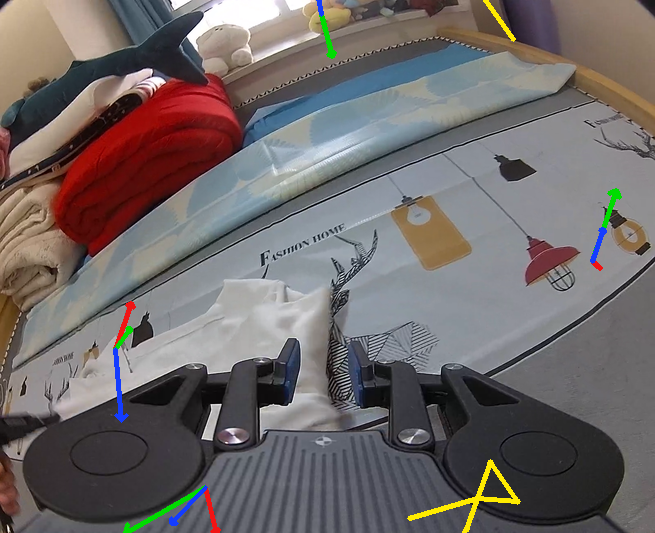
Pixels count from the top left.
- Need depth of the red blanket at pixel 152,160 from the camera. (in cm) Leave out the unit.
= 61.6
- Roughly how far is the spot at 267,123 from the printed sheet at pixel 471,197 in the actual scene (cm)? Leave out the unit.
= 59.4
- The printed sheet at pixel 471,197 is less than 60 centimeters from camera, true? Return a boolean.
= True
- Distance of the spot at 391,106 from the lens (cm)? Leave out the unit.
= 58.7
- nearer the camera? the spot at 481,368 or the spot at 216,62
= spot at 481,368
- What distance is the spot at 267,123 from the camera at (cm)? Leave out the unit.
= 73.5
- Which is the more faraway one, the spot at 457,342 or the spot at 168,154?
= spot at 168,154
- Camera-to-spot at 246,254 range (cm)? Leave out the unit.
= 45.8
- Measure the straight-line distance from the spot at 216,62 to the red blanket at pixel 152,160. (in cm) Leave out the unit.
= 63.7
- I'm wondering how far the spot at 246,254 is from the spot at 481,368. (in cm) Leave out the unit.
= 35.8
